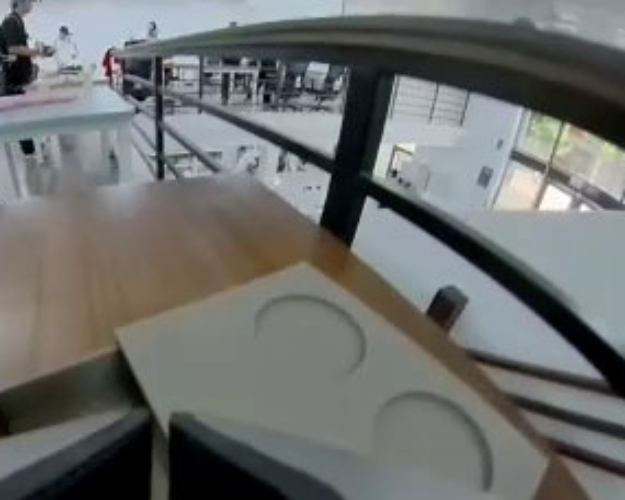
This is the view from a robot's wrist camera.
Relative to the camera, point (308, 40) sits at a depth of 54.8 centimetres.
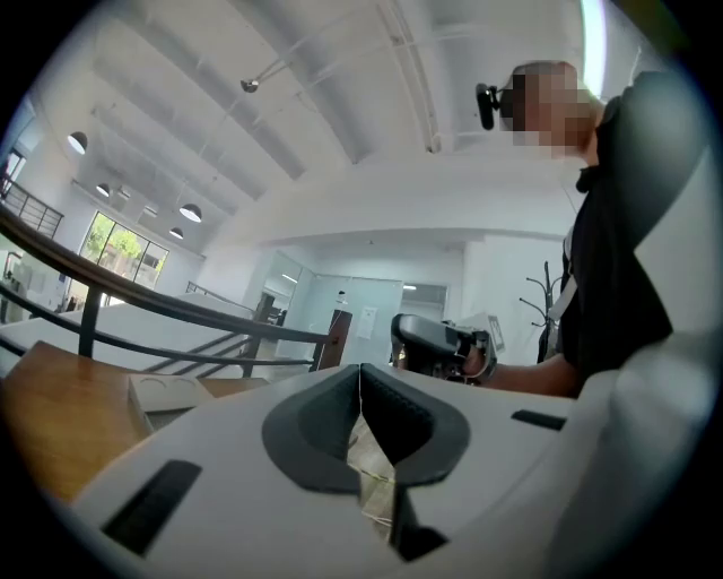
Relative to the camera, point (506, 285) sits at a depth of 112.7 centimetres.
